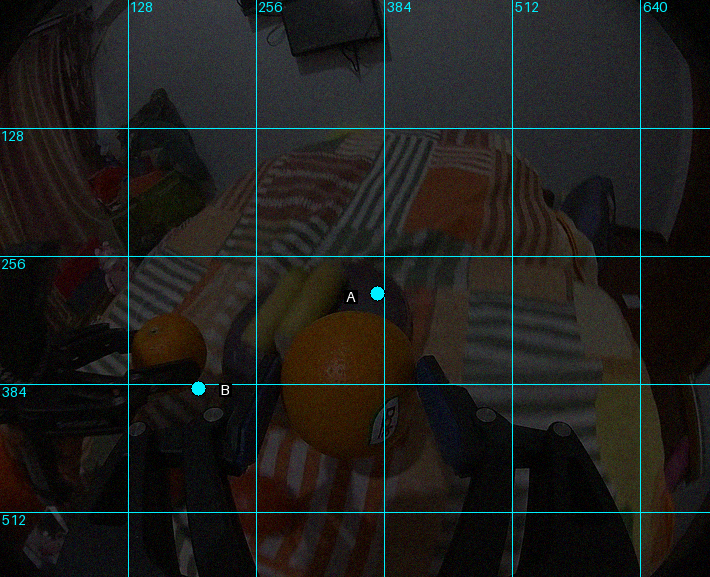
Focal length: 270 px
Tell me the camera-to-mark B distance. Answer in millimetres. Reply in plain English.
Mark B has a depth from the camera of 241 millimeters.
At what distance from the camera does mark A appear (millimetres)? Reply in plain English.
From the viewpoint of this photo, mark A is 277 millimeters away.
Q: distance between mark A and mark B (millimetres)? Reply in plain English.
Between mark A and mark B, the distance is 211 millimeters.
